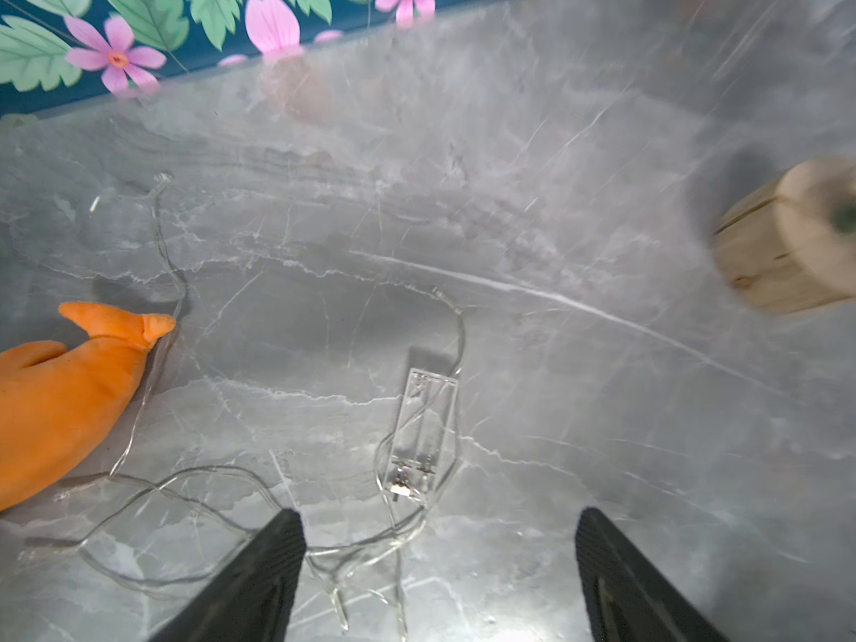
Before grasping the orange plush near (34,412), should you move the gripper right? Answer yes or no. No.
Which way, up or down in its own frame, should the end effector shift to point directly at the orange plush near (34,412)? Down.
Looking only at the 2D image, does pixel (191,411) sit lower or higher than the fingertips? Higher.
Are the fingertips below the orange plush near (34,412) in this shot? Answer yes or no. Yes.
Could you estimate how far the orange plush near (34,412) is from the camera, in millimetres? About 194 mm.
